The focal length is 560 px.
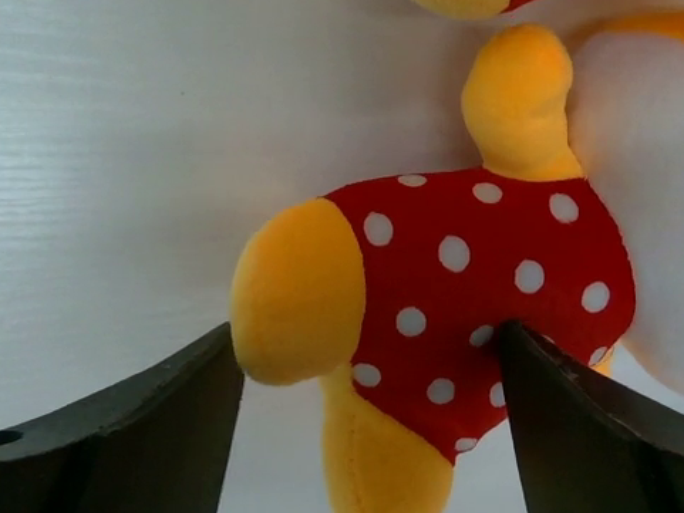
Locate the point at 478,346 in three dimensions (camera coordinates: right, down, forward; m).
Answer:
(0.032, 0.021, 0.129)

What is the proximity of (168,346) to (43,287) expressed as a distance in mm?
39

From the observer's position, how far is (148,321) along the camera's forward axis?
17.0cm

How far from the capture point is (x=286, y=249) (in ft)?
0.388

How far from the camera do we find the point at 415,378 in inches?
5.11

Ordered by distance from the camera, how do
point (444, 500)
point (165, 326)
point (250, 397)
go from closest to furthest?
point (444, 500) < point (165, 326) < point (250, 397)

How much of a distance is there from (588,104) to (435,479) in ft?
0.329

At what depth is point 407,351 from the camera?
0.416ft

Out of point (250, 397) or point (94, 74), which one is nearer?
point (94, 74)

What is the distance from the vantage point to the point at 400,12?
0.149 m

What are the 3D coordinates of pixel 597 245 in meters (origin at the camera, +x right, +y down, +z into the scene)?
(0.062, -0.003, 0.130)

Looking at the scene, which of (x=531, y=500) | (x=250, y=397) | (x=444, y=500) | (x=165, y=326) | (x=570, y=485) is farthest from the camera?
(x=250, y=397)

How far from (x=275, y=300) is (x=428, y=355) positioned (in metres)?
0.038

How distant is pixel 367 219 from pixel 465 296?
28mm

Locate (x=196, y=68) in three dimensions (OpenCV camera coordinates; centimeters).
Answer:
(-3.6, -4.7, 14.2)

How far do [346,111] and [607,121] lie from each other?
0.228 ft

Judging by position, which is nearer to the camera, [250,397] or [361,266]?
[361,266]

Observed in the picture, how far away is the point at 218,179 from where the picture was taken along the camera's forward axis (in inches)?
6.17

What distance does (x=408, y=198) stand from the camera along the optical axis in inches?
5.01

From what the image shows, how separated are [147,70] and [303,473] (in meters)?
0.157

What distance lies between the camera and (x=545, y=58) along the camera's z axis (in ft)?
0.386

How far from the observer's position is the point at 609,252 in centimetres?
13.0

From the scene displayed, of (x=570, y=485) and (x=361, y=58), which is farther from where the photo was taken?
(x=361, y=58)
